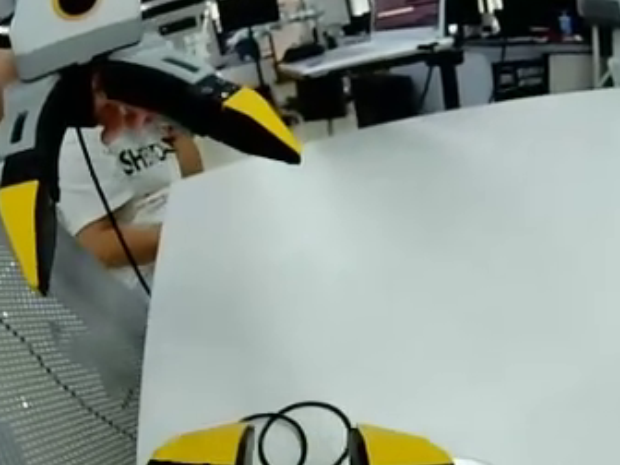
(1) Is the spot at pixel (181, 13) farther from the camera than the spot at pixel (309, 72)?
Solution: Yes.
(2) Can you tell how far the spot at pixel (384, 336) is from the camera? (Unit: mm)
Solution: About 207 mm.
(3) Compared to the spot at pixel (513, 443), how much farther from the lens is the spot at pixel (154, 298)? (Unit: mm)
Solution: About 147 mm.
